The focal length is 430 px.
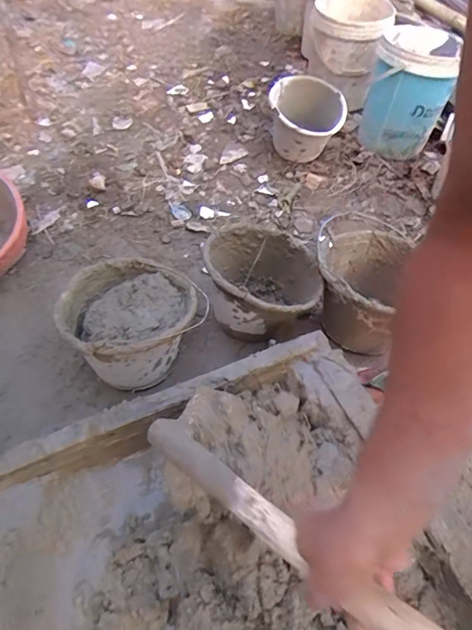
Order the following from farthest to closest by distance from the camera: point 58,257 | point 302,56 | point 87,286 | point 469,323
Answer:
1. point 302,56
2. point 58,257
3. point 87,286
4. point 469,323

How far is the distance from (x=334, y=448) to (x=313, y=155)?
1149 mm

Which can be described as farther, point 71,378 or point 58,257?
point 58,257

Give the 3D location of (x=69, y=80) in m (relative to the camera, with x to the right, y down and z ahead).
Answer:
(-0.755, -1.059, 1.934)

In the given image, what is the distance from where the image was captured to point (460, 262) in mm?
293

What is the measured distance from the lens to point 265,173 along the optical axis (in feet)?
5.228

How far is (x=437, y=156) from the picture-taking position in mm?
1662

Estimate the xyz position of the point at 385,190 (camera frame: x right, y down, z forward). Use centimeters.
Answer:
(53.5, -44.4, 154.2)

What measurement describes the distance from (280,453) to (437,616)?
38.1 cm

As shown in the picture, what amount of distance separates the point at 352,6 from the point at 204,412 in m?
1.881

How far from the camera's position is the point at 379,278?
3.790 feet

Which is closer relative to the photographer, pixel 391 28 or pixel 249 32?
pixel 391 28

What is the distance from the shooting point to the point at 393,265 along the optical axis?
114.1cm

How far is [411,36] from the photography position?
1.584 m

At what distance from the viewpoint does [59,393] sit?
1017 millimetres

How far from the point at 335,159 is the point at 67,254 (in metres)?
1.041

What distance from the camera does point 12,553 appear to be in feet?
2.457

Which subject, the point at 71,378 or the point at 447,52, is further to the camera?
the point at 447,52

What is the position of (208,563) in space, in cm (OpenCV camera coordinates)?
(-4.7, 42.8, 75.3)

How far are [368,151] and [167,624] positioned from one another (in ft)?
5.263

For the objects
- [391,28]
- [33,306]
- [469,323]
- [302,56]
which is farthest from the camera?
[302,56]

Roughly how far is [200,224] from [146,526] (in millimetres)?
913

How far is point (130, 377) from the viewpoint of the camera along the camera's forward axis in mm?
967
